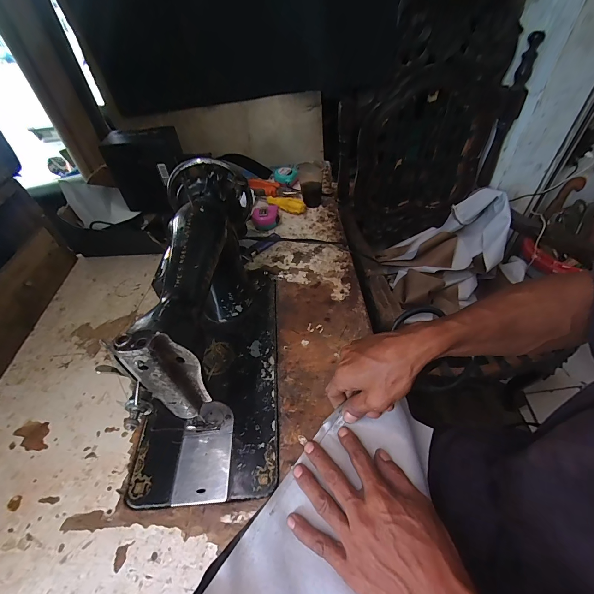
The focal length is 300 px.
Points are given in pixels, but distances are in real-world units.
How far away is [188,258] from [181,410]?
17.3cm

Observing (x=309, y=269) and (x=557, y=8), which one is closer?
(x=309, y=269)

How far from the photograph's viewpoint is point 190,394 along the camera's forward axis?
314 millimetres

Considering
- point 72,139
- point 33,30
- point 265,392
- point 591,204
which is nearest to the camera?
point 265,392

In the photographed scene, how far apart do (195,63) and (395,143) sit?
0.597 meters

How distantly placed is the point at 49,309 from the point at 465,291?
1.065m

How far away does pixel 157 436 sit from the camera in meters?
0.383

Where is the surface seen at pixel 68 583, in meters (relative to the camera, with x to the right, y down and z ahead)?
(-0.225, 0.282, 0.296)

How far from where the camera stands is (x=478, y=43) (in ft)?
2.319

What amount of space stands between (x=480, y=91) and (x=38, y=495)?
1186 millimetres

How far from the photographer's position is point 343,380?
331 mm

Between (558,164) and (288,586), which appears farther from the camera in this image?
(558,164)

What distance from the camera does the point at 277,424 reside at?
38.5cm

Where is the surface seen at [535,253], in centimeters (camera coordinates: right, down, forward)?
(80.7, -14.8, 101.7)

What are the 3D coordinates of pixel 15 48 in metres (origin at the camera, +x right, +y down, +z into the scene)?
(-0.595, -0.525, 0.634)

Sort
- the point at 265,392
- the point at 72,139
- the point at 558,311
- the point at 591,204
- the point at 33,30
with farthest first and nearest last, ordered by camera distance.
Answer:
the point at 591,204
the point at 72,139
the point at 33,30
the point at 265,392
the point at 558,311

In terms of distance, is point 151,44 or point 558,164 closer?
point 151,44

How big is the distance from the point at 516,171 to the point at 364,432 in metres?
0.966

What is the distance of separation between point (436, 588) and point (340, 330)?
297 mm

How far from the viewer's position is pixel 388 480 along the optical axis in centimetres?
30.6

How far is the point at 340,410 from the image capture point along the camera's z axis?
0.371 meters

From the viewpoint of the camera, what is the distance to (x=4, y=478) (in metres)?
0.364

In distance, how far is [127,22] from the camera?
2.359 feet
